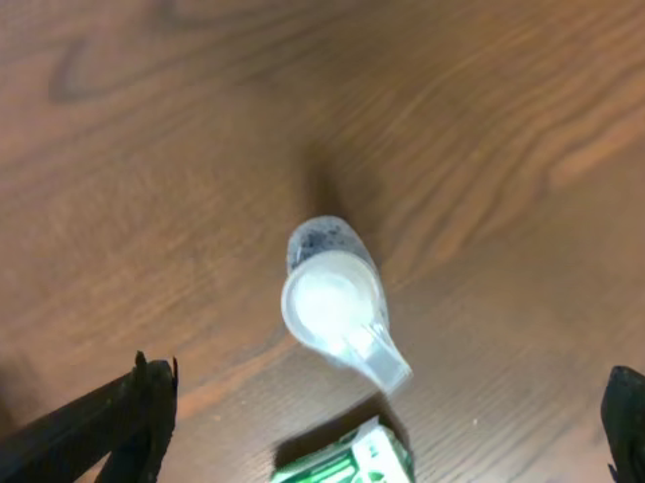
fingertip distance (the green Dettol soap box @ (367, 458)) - 0.225 meters.
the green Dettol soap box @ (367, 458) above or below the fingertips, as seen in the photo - Below.
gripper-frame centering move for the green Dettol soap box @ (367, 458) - 0.015 meters left; 0.182 meters down.
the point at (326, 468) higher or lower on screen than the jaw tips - Lower.
